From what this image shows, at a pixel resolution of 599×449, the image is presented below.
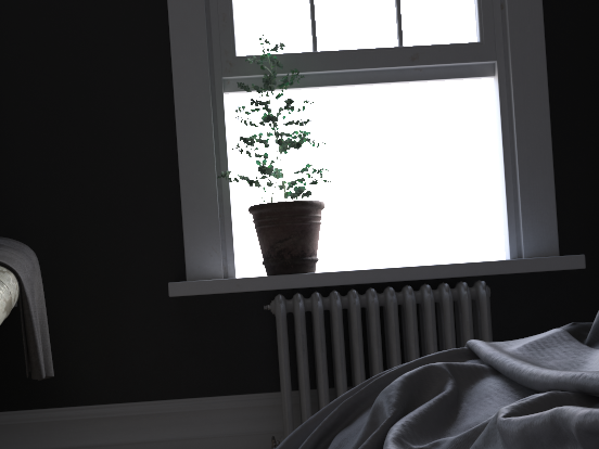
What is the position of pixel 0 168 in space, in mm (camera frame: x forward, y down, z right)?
(4815, -276, -1487)

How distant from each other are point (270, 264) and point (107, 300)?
0.87m

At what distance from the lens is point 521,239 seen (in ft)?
15.7

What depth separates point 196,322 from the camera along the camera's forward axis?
4806mm

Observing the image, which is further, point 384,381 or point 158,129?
point 158,129

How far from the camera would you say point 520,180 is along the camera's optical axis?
15.6 ft

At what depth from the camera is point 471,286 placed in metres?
4.87

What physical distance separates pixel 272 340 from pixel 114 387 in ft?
2.71

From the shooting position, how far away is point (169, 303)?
4807 mm

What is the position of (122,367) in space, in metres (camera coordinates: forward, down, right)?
(4.78, 0.71, -0.89)

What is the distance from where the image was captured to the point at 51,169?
482 cm

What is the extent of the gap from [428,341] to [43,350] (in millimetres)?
1758

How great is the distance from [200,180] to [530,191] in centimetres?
162

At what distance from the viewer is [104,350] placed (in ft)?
15.7

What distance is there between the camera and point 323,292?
4838mm

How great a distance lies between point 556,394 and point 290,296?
3.50m

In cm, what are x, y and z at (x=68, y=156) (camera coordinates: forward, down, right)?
(483, -34, -115)

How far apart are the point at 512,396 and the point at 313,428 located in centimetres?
65

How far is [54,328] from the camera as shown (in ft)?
15.7

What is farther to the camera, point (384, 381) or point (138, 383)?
point (138, 383)
